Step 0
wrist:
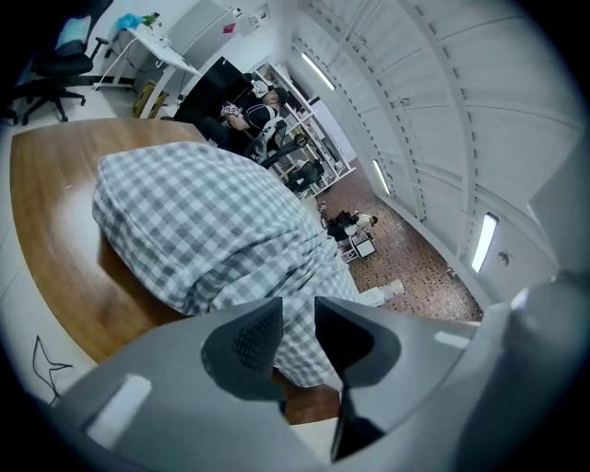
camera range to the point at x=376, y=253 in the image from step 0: 3.39 m
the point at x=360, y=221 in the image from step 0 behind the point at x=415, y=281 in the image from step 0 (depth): 1.07 m
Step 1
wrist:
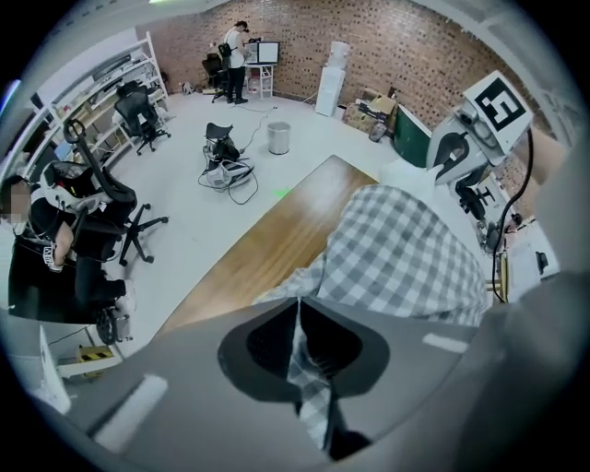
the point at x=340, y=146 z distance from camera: 1.64 m
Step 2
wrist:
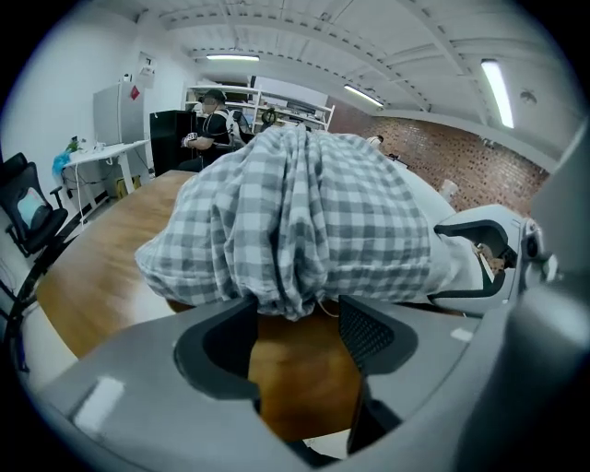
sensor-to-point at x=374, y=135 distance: 3.48 m
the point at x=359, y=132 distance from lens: 4.06 m
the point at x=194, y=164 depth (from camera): 1.13 m
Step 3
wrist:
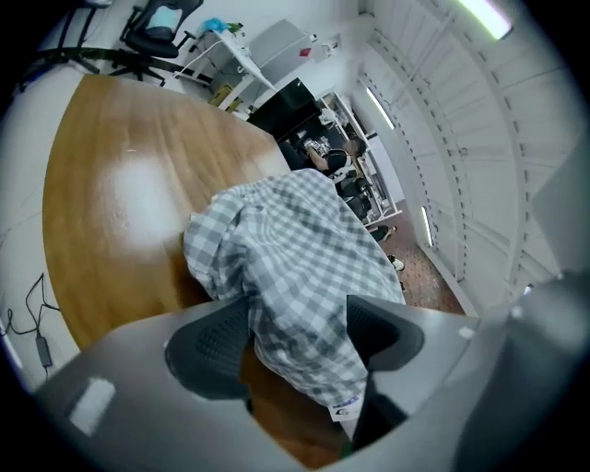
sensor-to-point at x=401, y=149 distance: 2.99 m
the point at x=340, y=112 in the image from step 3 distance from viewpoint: 3.05 m
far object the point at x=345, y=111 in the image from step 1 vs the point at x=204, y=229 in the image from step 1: the point at x=345, y=111 in the image from step 1
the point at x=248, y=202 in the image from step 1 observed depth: 1.16 m
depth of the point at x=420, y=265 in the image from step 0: 2.48 m
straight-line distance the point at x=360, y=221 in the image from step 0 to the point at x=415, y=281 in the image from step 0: 1.92 m
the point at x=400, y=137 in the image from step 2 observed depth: 2.71 m
